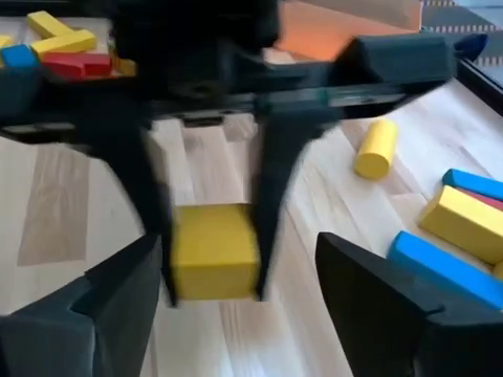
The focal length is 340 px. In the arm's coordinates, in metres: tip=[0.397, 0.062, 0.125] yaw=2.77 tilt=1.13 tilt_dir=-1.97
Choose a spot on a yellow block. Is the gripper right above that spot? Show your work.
Yellow block: at (214, 257)
Going straight down, the gripper lands at: (229, 294)
Error right in the picture ≈ -0.007 m
Error up in the picture ≈ 0.008 m
Picture right, in the arm's axes = (cos(yaw), sin(yaw)) = (cos(2.77), sin(2.77)) = (-0.932, 0.363)
Picture up, in the arm's axes = (-sin(yaw), cos(yaw)) = (-0.363, -0.932)
Move = error right * picture right + error up * picture up = -0.007 * (-0.932, 0.363) + 0.008 * (-0.363, -0.932) = (0.004, -0.010) m
New position = tip + move = (0.397, 0.062) + (0.004, -0.010) = (0.401, 0.052) m
Length of the move = sqrt(0.004^2 + (-0.010)^2) = 0.011 m
Lined up (within 0.02 m)? 0.011 < 0.02, so yes
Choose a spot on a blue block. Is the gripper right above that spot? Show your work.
Blue block: at (414, 252)
Going straight down, the gripper lands at: (229, 294)
Error right in the picture ≈ 0.153 m
Error up in the picture ≈ 0.082 m
Picture right, in the arm's axes = (cos(yaw), sin(yaw)) = (cos(2.77), sin(2.77)) = (-0.932, 0.363)
Picture up, in the arm's axes = (-sin(yaw), cos(yaw)) = (-0.363, -0.932)
Move = error right * picture right + error up * picture up = 0.153 * (-0.932, 0.363) + 0.082 * (-0.363, -0.932) = (-0.172, -0.021) m
New position = tip + move = (0.397, 0.062) + (-0.172, -0.021) = (0.225, 0.041) m
Length of the move = sqrt((-0.172)^2 + (-0.021)^2) = 0.173 m
Lined up (within 0.02 m)? 0.173 >= 0.02, so no
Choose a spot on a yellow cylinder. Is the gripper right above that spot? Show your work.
Yellow cylinder: at (372, 161)
Going straight down, the gripper lands at: (229, 294)
Error right in the picture ≈ 0.148 m
Error up in the picture ≈ 0.175 m
Picture right, in the arm's axes = (cos(yaw), sin(yaw)) = (cos(2.77), sin(2.77)) = (-0.932, 0.363)
Picture up, in the arm's axes = (-sin(yaw), cos(yaw)) = (-0.363, -0.932)
Move = error right * picture right + error up * picture up = 0.148 * (-0.932, 0.363) + 0.175 * (-0.363, -0.932) = (-0.201, -0.109) m
New position = tip + move = (0.397, 0.062) + (-0.201, -0.109) = (0.196, -0.047) m
Length of the move = sqrt((-0.201)^2 + (-0.109)^2) = 0.229 m
Lined up (within 0.02 m)? 0.229 >= 0.02, so no
